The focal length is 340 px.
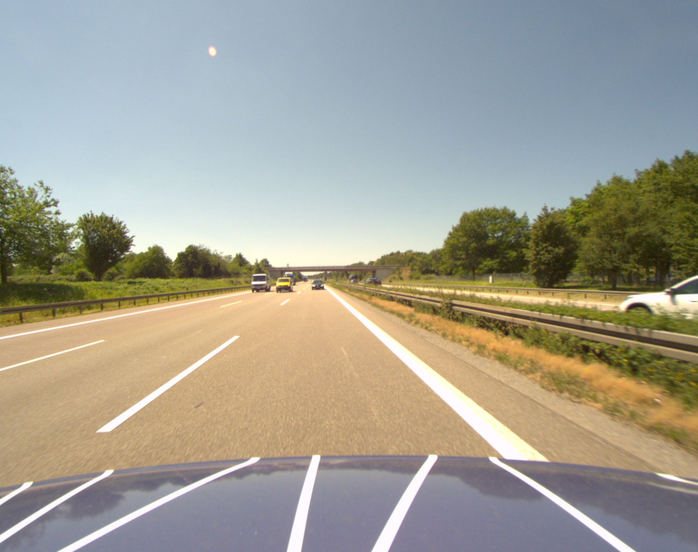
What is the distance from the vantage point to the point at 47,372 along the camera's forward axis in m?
6.24

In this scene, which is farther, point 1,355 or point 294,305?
point 294,305

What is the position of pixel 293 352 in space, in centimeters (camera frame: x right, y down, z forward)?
(-130, 175, 774)

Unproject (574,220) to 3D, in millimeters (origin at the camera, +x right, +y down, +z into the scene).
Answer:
(28866, -7073, 47965)

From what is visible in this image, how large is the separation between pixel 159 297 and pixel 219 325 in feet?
76.4

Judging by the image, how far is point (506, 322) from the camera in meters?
7.83

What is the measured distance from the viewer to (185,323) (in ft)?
43.8

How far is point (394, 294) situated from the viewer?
1918 centimetres

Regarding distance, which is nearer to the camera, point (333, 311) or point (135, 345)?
point (135, 345)

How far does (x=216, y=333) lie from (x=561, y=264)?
1564 inches

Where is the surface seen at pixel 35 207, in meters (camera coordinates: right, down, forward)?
(-21.79, -4.74, 22.00)

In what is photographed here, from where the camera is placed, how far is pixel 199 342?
917 centimetres

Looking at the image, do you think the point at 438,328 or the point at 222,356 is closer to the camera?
the point at 222,356

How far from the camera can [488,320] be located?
8591 mm

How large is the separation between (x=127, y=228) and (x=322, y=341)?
120ft

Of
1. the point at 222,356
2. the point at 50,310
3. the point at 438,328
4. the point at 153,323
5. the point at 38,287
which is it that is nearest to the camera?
the point at 222,356

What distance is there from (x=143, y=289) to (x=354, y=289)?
21569 millimetres

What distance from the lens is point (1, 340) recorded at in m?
10.1

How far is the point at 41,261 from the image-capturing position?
2193 cm

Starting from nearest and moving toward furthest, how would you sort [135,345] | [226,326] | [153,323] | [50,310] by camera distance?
[135,345], [226,326], [153,323], [50,310]

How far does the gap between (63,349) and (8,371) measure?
7.52 ft

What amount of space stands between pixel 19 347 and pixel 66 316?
11563 millimetres

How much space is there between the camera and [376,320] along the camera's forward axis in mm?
13146
